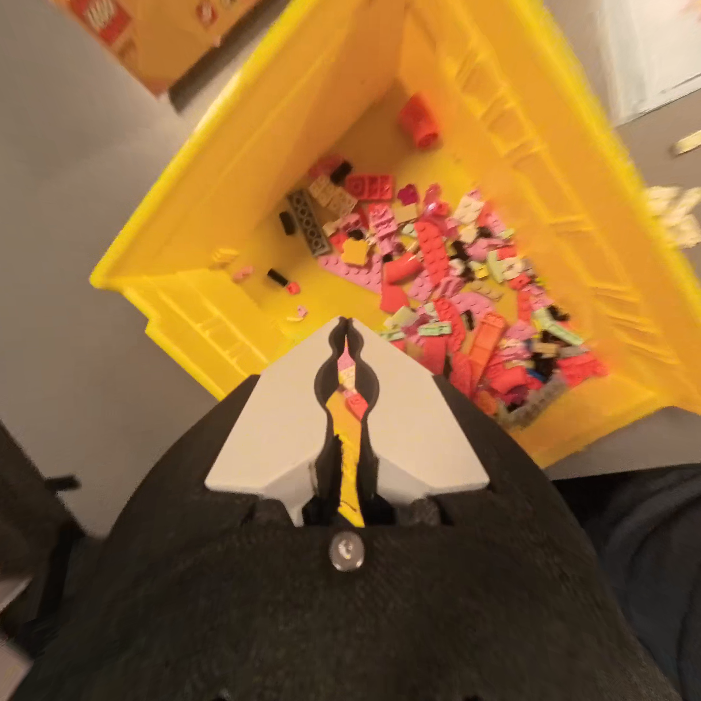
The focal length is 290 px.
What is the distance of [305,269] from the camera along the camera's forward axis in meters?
0.24

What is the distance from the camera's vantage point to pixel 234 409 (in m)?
0.08

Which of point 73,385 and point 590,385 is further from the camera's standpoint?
point 73,385

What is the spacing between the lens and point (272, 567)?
0.157ft

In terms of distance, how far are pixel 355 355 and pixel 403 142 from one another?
168 mm

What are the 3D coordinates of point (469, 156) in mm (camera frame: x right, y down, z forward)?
(76, -124, 188)

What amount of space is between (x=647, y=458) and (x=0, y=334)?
0.62 metres

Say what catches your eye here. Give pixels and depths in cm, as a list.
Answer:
- yellow bin [197,197]: 15.1 cm

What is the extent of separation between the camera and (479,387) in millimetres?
254

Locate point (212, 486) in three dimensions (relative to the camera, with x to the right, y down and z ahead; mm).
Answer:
(-30, 30, 64)

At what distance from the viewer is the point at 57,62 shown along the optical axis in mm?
203

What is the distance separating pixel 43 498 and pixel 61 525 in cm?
17.4

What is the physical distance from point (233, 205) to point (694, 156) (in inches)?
11.95

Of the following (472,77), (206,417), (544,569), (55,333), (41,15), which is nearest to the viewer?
(544,569)

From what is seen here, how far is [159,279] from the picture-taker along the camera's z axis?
7.10 inches

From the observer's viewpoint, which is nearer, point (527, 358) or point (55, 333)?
point (527, 358)

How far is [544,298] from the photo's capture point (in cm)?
22.6

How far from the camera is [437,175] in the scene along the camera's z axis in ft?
0.68
